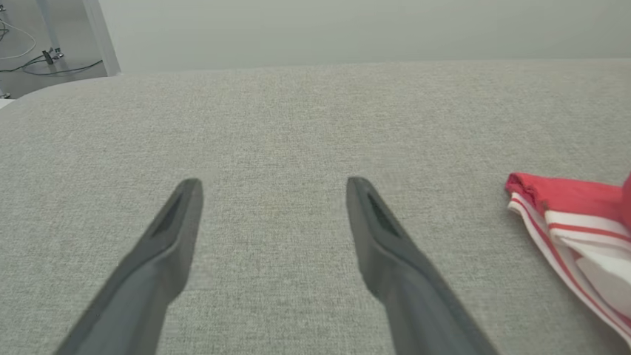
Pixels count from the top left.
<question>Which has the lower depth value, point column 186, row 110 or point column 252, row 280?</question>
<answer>point column 252, row 280</answer>
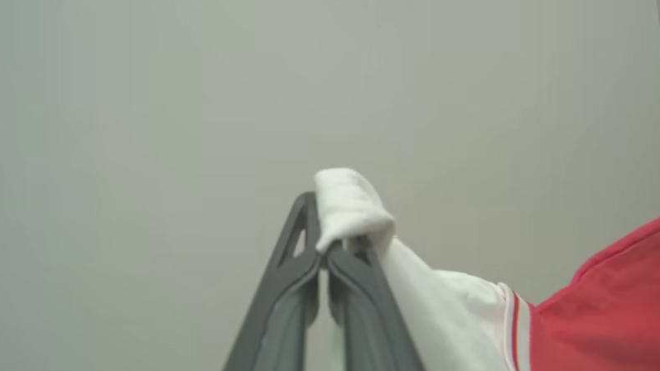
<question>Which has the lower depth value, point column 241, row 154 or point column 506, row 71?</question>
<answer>point column 241, row 154</answer>
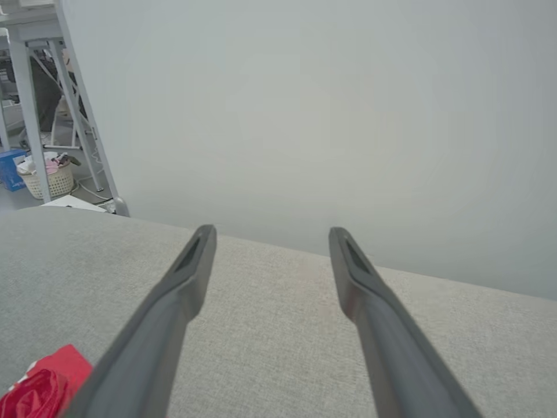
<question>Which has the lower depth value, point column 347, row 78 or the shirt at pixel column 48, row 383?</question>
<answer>the shirt at pixel column 48, row 383</answer>
